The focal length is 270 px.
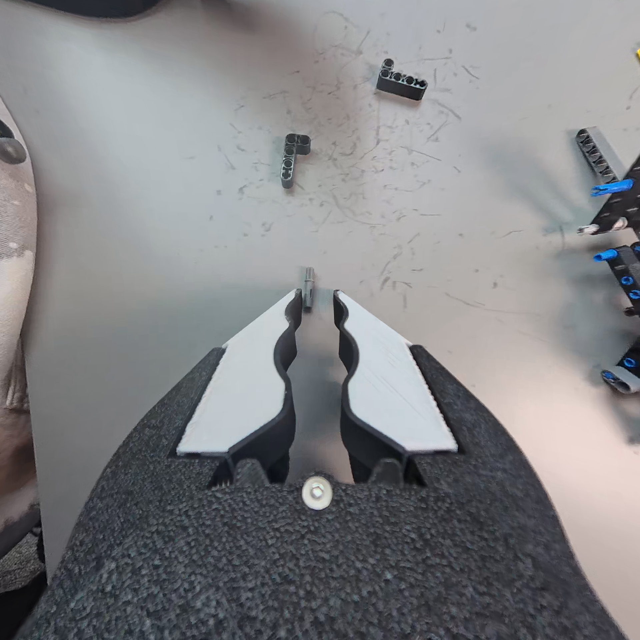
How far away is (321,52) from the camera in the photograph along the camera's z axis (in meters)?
0.18

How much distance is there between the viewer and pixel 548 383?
153 millimetres

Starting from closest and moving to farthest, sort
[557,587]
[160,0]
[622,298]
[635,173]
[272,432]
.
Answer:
1. [557,587]
2. [272,432]
3. [635,173]
4. [622,298]
5. [160,0]

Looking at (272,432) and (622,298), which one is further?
(622,298)

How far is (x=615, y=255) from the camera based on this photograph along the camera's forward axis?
0.478ft

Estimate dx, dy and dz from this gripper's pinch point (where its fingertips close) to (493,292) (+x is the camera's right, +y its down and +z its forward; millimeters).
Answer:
(103, -2, 7)

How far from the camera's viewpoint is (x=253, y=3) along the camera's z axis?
7.20 inches

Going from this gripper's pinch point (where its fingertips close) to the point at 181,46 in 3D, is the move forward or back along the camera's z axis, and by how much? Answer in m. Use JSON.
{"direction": "forward", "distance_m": 0.025}

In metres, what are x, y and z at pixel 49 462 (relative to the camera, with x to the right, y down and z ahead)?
(-0.142, 0.075, 0.141)

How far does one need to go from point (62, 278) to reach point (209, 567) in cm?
18.3

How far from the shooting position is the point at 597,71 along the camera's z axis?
18.1cm

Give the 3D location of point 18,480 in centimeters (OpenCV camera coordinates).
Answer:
(-16.7, 8.9, 14.9)

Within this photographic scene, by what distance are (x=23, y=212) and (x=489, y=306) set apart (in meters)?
0.27

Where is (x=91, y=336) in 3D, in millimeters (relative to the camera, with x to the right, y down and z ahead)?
(-128, 9, 151)

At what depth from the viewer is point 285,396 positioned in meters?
0.08

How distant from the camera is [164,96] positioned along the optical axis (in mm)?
172

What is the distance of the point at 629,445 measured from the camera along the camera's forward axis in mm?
149

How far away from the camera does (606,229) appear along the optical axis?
0.496 ft

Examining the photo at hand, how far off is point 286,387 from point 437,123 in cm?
19.5

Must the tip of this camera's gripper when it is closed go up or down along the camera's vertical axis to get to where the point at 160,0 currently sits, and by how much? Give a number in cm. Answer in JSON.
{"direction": "up", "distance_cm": 20.1}

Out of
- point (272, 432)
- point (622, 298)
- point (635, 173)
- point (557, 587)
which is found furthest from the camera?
point (622, 298)

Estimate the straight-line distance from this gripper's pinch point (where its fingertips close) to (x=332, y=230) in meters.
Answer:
0.04

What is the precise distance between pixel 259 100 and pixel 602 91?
0.23 meters

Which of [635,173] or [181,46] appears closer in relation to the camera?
[635,173]

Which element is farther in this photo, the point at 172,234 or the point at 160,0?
the point at 160,0

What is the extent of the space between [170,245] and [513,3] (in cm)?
28.6

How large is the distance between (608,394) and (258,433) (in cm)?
19.9
